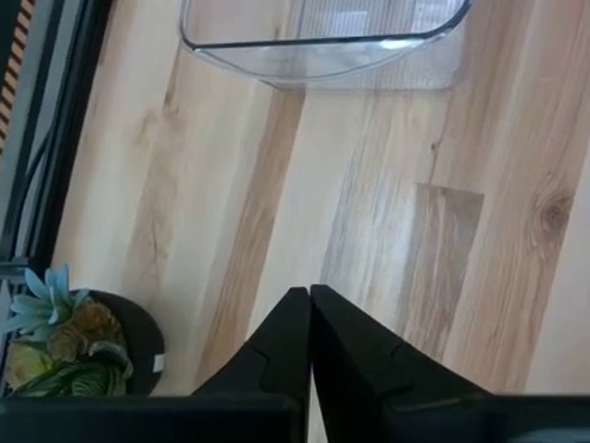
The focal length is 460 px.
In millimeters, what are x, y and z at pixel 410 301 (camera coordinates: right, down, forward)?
(71, 50, 288)

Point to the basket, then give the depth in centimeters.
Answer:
(330, 26), 32.9 centimeters

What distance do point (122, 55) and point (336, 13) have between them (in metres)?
0.207

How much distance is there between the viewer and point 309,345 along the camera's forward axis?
7.5 centimetres

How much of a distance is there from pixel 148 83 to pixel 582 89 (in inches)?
12.71

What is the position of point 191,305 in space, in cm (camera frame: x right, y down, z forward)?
(-8.2, 6.7, 35.5)

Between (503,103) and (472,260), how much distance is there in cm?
9.5

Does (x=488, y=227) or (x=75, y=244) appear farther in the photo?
(x=75, y=244)

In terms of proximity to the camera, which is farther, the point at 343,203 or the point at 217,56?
the point at 343,203

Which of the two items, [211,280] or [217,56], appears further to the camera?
[211,280]

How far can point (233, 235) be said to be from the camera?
0.345 meters

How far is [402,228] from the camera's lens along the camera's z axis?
29.4 centimetres

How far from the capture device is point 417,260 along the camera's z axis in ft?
0.944

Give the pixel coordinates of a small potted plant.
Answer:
(70, 342)

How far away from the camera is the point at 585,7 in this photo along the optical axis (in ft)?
0.869

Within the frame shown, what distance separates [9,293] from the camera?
1.369 feet

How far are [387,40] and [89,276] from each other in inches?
13.11

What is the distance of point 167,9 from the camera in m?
0.395

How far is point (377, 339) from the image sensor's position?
0.249ft
